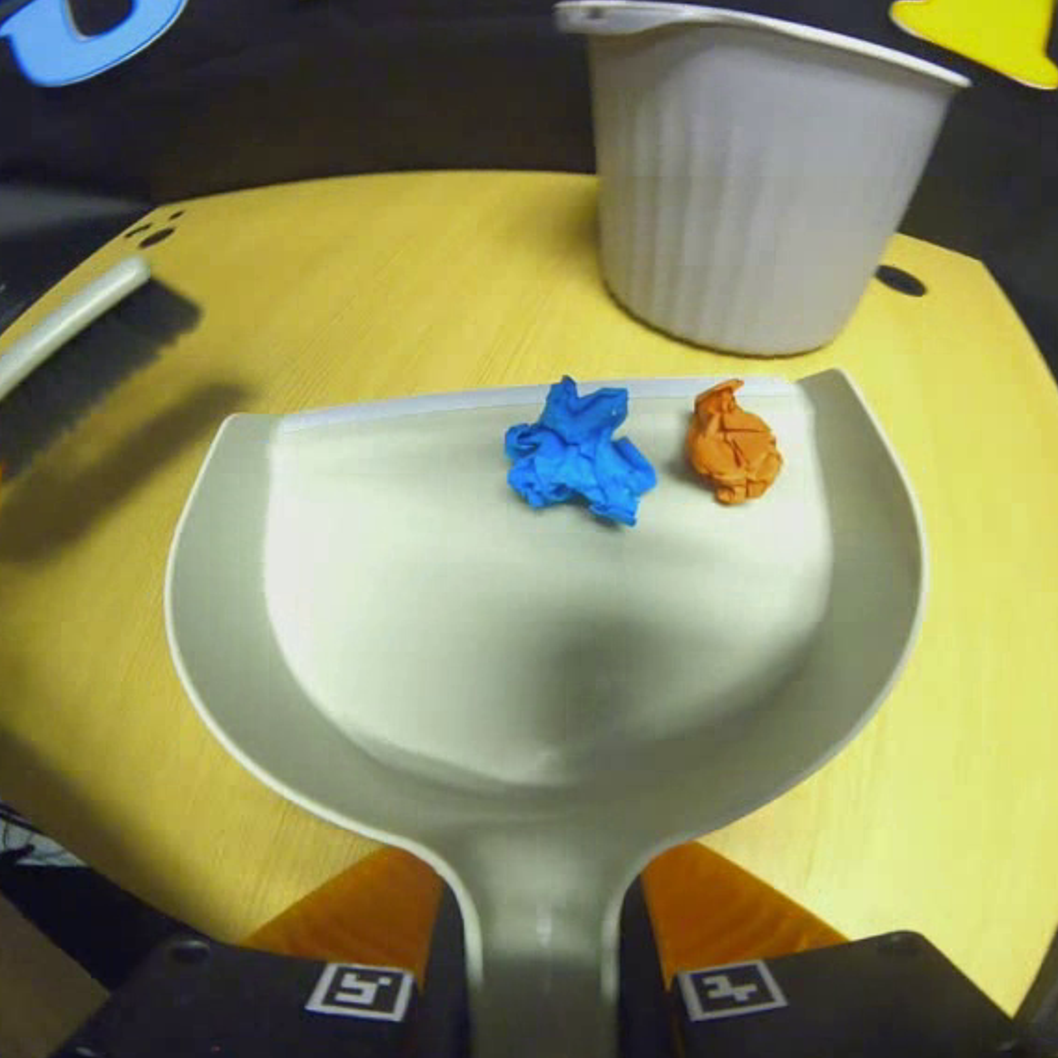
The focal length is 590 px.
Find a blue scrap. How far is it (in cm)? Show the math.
Position in the image: (574, 461)
Edge pixels: (508, 433), (645, 459)
Apparent size = sqrt((645 - 508)**2 + (459 - 433)**2) = 139 px
True size ~ 4.5 cm
Distance from the camera = focal length * true size / apparent size = 590 * 4.5 / 139 = 19.1 cm
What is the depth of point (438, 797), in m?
0.142
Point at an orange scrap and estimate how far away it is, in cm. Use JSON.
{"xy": [730, 442], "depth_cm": 17.7}
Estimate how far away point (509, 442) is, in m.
0.189
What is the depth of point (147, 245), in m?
0.471
